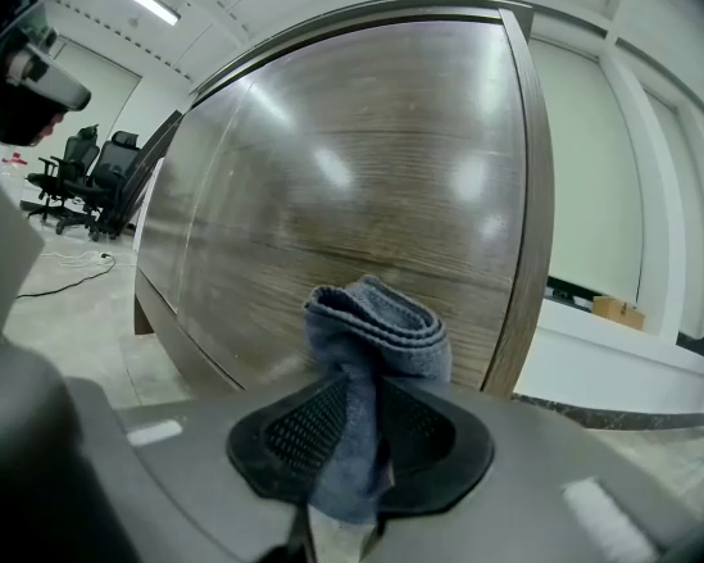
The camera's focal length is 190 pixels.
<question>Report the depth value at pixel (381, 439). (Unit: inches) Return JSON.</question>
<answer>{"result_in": 3.8}</answer>
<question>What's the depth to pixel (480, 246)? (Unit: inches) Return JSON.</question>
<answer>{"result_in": 3.6}</answer>
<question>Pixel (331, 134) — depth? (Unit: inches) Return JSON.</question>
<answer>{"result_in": 5.4}</answer>
